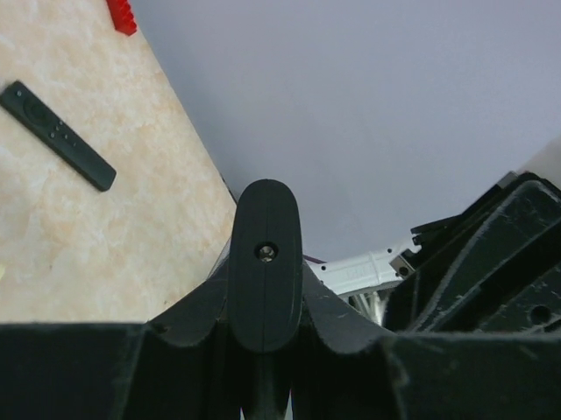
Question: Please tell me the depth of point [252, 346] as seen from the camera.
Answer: 2.8 in

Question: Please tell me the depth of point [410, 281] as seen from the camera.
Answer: 8.6 in

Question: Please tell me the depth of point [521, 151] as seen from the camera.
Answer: 28.1 in

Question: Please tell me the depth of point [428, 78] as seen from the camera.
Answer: 26.7 in

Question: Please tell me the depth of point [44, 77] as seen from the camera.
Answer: 17.3 in

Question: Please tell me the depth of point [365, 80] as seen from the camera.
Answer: 27.5 in

